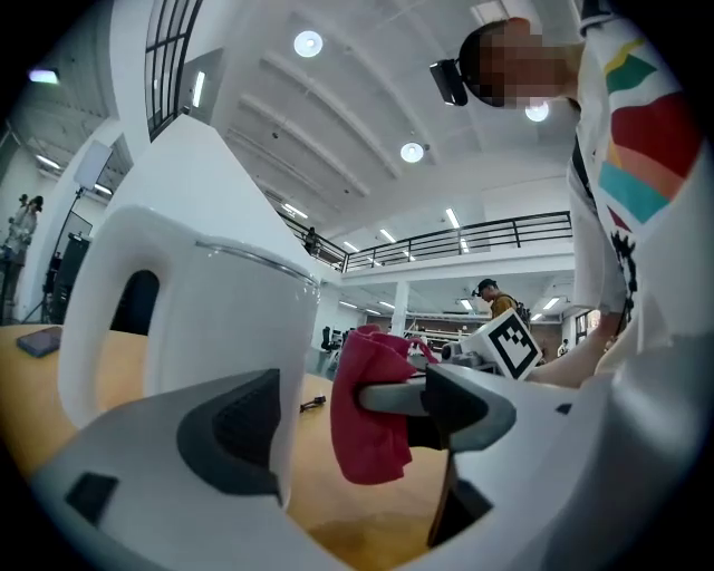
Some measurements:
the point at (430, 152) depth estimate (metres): 4.18
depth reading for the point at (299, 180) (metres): 5.98
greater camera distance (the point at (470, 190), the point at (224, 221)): point at (470, 190)
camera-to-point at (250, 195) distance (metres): 2.47
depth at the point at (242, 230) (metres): 2.43
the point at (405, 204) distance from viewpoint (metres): 5.72
